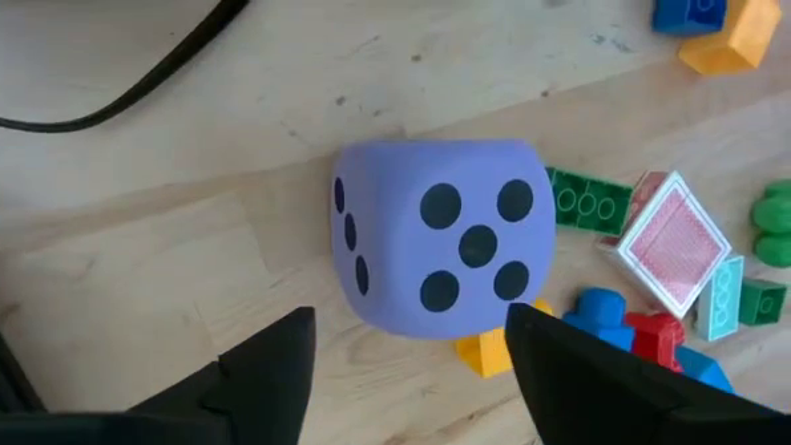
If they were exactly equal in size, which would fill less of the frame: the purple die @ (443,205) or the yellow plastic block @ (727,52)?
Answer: The yellow plastic block
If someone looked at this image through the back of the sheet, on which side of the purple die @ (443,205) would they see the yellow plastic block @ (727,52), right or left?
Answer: Left
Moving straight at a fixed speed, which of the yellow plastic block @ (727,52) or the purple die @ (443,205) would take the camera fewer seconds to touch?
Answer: The purple die
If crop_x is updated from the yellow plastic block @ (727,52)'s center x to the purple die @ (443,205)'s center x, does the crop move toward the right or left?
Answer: Left
